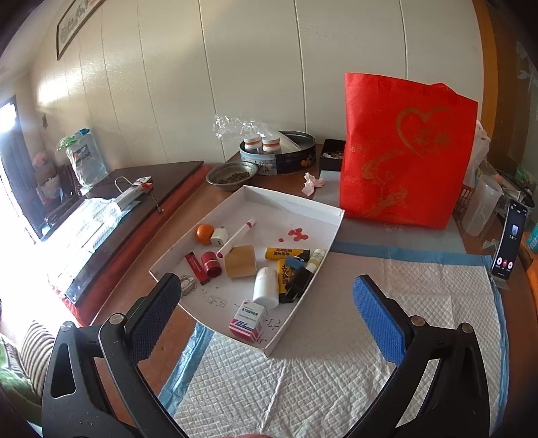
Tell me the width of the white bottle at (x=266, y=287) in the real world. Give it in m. 0.034m
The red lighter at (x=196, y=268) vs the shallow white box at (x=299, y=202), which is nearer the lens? the red lighter
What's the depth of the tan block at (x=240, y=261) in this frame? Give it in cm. 31.7cm
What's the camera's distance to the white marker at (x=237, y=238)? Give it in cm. 35.8cm
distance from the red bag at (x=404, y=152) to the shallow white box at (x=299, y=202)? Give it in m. 0.240m
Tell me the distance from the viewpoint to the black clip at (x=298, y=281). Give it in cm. 29.1cm
